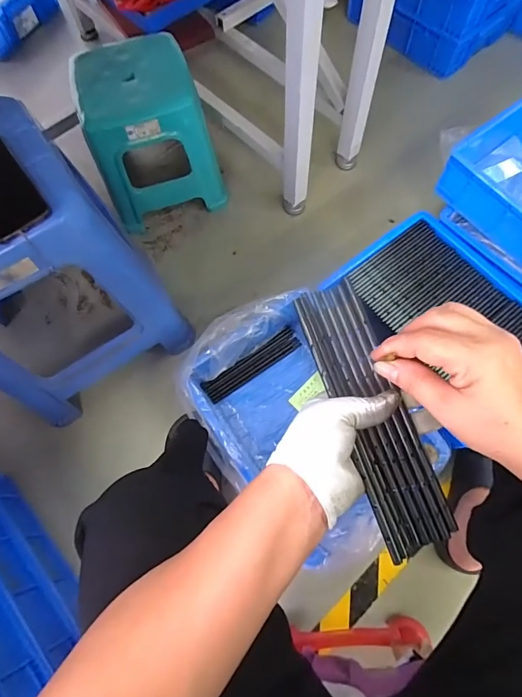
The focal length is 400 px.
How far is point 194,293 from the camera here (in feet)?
2.994

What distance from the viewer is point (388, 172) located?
3.455 ft

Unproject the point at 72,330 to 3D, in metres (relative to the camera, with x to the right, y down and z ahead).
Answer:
(-0.436, -0.041, 0.925)

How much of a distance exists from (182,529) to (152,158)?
101.6 centimetres

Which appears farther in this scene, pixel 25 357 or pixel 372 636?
pixel 25 357

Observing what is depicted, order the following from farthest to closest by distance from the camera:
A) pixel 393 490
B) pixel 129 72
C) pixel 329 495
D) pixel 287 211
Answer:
pixel 287 211, pixel 129 72, pixel 393 490, pixel 329 495

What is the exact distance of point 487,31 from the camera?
111.6cm

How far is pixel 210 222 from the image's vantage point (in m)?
0.994

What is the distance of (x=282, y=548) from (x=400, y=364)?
15.4 centimetres

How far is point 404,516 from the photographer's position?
32.6 cm

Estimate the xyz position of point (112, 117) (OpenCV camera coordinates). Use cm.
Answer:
(-28.3, -43.9, 76.0)

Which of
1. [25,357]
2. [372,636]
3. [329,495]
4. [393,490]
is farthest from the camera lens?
[25,357]

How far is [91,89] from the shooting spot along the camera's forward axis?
2.494 ft

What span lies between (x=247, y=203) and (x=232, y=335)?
1.389 ft

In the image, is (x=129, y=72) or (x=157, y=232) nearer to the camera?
(x=129, y=72)

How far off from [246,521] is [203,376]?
0.515 metres

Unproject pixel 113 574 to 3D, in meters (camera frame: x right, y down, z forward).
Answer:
(-0.122, 0.187, 0.330)

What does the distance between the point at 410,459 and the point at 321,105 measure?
894 mm

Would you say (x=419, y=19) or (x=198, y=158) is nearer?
(x=198, y=158)

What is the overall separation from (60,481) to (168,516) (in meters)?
0.534

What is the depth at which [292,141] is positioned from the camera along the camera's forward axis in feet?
2.623

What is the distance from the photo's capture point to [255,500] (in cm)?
27.2

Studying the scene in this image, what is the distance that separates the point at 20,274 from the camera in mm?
505
